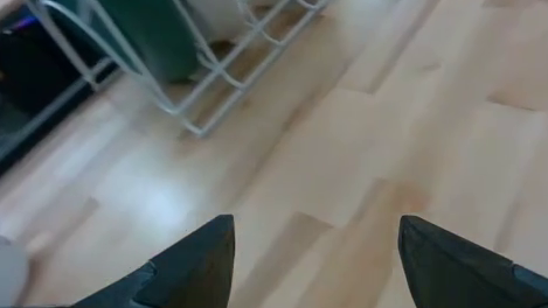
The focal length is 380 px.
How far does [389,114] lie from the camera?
1.034 feet

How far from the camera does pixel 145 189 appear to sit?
372 mm

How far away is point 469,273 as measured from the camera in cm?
7.1

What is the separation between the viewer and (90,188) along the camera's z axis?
0.409 meters

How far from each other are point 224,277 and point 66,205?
0.378 m

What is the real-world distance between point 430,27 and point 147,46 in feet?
0.919

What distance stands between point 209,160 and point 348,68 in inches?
6.46

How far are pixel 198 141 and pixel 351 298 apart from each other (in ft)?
0.746

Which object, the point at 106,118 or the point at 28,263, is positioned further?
the point at 106,118

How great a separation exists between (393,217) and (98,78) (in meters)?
0.476

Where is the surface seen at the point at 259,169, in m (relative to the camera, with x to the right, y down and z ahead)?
(-0.012, 0.014, 0.331)

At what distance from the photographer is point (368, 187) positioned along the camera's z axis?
0.277 metres

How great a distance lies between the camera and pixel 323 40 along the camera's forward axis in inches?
16.72

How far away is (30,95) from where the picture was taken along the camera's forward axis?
210.8 cm

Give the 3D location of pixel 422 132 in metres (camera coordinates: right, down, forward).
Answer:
(0.115, -0.017, 0.290)

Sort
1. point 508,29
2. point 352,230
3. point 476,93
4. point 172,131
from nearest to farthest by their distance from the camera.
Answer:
point 352,230 < point 476,93 < point 508,29 < point 172,131

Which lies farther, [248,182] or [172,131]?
[172,131]

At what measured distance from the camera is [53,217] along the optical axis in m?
0.400

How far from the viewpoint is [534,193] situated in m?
0.227

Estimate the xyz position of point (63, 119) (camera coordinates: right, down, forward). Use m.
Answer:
(-0.295, -0.048, 0.538)

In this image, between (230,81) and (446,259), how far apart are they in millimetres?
374

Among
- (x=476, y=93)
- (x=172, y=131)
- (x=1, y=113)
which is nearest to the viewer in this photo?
(x=476, y=93)

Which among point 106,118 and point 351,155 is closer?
point 351,155
